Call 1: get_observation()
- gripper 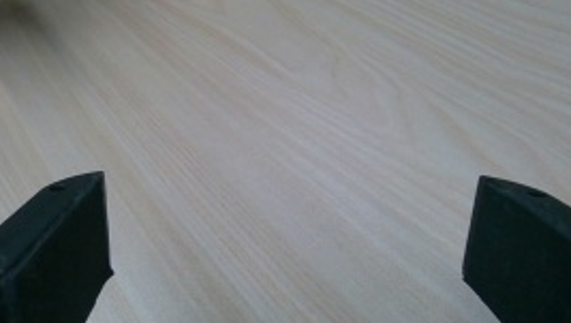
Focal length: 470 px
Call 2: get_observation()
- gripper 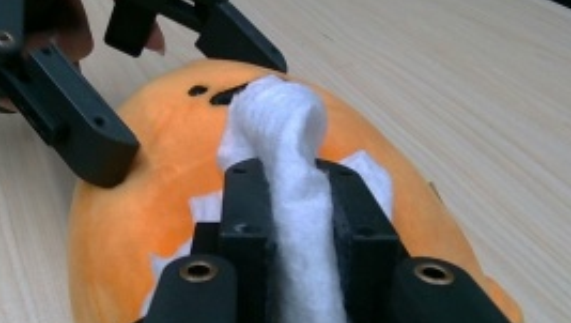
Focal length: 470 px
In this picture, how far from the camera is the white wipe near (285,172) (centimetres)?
Approximately 9.3 centimetres.
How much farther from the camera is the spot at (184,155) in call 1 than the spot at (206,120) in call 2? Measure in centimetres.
7.8 centimetres.
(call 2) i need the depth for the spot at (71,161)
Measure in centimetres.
Approximately 12.8 centimetres.
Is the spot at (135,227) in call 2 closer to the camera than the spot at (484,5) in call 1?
Yes.
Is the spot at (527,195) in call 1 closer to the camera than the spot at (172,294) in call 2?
No.
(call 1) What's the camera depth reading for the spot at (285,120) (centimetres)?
Approximately 21.3 centimetres.
